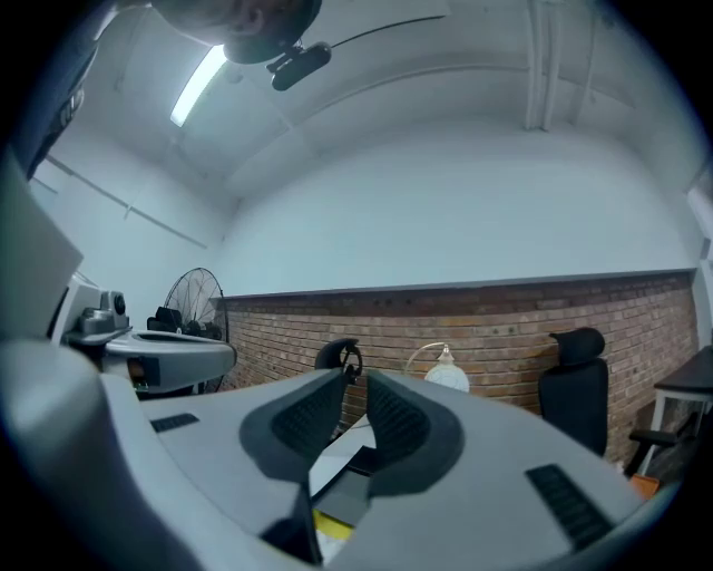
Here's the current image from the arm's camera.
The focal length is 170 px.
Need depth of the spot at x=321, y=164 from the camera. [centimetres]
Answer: 160.3 cm
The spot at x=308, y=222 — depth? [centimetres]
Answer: 133.8 cm
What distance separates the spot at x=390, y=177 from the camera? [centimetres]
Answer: 112.9 cm
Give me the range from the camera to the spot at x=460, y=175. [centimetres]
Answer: 90.2 cm
